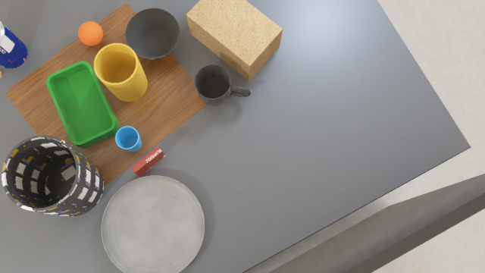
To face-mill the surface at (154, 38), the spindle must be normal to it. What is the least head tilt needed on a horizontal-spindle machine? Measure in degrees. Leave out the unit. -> 90
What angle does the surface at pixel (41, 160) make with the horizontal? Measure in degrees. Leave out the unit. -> 88
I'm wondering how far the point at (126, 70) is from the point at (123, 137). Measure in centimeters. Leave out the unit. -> 15.0
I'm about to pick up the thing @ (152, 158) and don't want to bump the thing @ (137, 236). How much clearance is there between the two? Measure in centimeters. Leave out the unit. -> 0.6
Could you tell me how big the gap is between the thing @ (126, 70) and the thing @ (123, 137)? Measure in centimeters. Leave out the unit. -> 6.6
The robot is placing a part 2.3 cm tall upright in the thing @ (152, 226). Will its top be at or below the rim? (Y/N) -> N.
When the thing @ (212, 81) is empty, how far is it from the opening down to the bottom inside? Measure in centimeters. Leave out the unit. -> 6.4
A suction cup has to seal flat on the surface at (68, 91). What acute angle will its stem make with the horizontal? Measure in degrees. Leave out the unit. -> 90
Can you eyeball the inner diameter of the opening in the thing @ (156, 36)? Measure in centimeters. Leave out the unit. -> 10.9
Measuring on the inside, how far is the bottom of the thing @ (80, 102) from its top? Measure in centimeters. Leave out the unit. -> 3.2
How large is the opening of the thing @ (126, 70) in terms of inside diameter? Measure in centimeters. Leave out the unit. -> 7.6
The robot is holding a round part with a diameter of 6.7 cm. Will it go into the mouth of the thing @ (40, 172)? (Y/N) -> Y.
